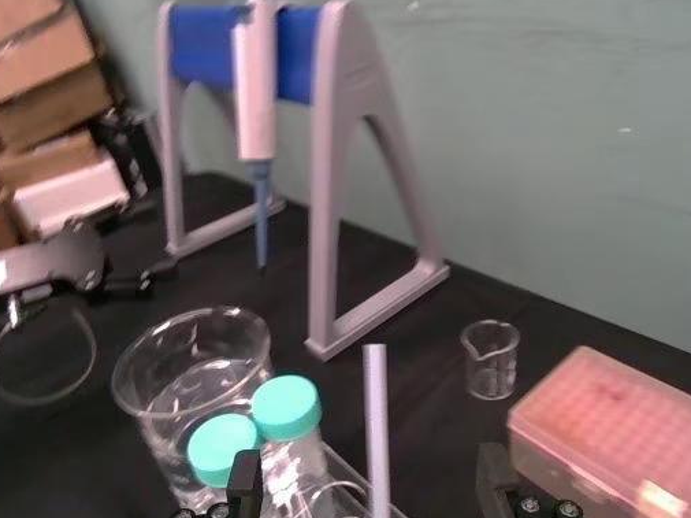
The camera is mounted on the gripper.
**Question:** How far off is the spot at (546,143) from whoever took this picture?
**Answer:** Close to 721 mm.

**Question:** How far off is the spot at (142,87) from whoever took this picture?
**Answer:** Close to 1649 mm.

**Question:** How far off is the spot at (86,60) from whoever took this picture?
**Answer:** Close to 1611 mm.

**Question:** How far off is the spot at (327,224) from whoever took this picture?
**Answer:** Close to 422 mm.

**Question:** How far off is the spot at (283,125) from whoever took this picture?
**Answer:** Close to 1155 mm.

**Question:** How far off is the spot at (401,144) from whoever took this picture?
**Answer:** Close to 446 mm.

